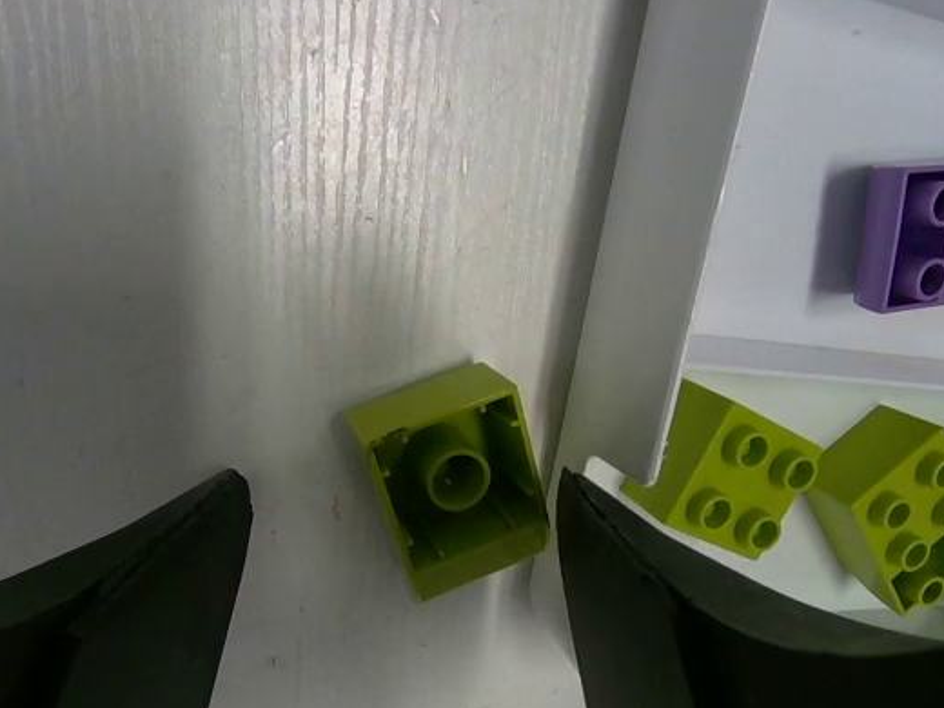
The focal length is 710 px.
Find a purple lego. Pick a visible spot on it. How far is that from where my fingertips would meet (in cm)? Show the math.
Where the fingertips would meet: at (400, 487), depth ≈ 14.9 cm
Purple lego: at (935, 242), depth ≈ 15.7 cm
Ahead = object depth - fingertip depth = 15.7 - 14.9 = 0.8 cm
Right of the fingertips ≈ 11.9 cm
Down from the fingertips ≈ -5.4 cm
Distance = √(ahead² + right² + down²) = √(0.8² + 11.9² + (-5.4)²) = 13.1 cm
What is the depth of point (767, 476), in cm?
16.4
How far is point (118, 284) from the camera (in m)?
0.132
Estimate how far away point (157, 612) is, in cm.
10.0
